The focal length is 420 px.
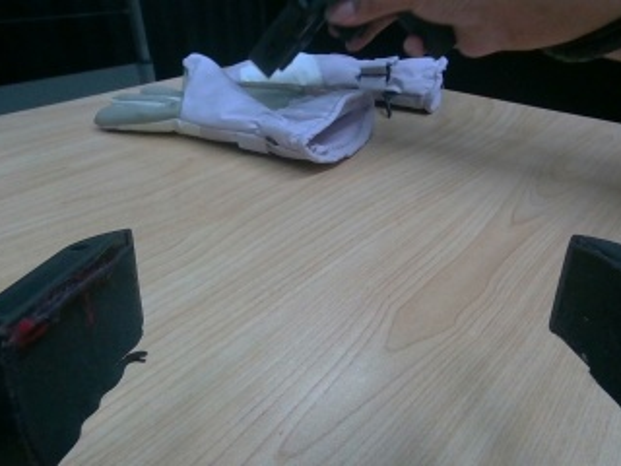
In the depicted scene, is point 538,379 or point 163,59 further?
point 163,59

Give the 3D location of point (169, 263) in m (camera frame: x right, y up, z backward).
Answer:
(-0.073, -0.016, -0.218)

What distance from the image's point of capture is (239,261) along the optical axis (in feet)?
0.72

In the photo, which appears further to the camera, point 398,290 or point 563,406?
point 398,290

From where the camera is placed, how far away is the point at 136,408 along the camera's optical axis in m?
0.15

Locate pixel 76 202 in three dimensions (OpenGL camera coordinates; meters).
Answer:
(-0.153, 0.020, -0.274)

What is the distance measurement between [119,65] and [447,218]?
154.0 cm

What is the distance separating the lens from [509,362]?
16.3cm

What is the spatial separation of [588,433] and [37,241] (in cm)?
27.2

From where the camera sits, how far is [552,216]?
0.25 metres

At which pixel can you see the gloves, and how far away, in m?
(284, 117), 0.321 m

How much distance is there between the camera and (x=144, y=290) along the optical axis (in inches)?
7.91

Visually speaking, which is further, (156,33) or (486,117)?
(156,33)

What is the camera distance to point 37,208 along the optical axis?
26.8cm

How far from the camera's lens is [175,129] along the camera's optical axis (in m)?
0.37

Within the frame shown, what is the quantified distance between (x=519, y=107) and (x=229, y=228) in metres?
0.34

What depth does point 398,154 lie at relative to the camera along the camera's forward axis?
0.34m

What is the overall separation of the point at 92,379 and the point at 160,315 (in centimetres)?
11.9
